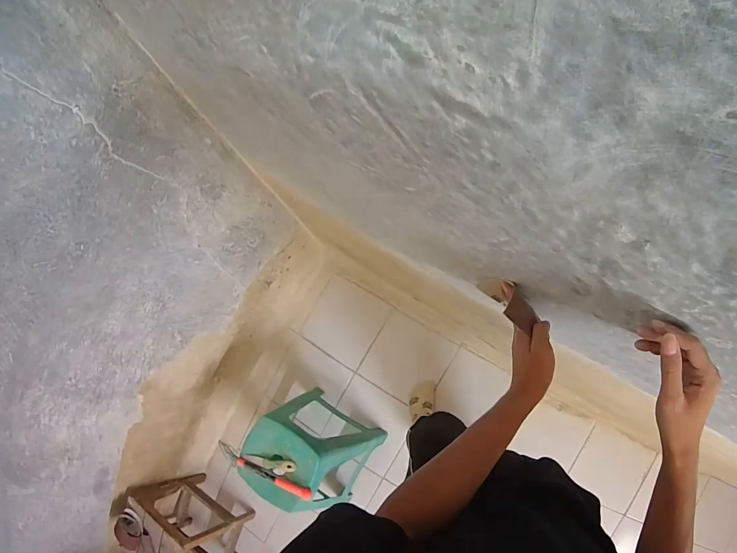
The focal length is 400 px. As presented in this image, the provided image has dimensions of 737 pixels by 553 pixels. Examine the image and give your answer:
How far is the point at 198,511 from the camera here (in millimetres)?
1573

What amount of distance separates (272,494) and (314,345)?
704 millimetres

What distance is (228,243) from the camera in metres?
1.174

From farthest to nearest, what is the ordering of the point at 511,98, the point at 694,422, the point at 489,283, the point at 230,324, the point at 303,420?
the point at 303,420 → the point at 230,324 → the point at 489,283 → the point at 694,422 → the point at 511,98

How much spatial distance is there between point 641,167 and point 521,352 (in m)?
0.365

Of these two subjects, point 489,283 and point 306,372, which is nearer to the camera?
point 489,283

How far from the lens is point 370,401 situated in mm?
1519

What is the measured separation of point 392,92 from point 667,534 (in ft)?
1.660

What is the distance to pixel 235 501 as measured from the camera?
5.190ft

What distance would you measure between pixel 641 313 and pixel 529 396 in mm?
194

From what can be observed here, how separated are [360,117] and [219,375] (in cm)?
136.6

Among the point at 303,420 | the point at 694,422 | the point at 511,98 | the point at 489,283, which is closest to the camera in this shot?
the point at 511,98

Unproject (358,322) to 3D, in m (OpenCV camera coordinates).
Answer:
(-0.043, 0.184, 1.597)

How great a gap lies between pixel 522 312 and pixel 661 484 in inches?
11.21

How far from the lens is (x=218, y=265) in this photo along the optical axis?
3.901 ft

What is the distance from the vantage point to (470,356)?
146.6 centimetres

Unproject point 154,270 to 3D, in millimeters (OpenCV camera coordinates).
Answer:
(-591, -26, 977)

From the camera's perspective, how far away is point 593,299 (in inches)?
15.15

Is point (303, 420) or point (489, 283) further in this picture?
point (303, 420)

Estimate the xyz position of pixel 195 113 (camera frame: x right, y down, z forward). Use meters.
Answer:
(-0.423, -0.369, 0.812)

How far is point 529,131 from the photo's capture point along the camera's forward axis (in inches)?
8.77

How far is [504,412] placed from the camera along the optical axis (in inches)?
17.99

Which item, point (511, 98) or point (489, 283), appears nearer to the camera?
point (511, 98)
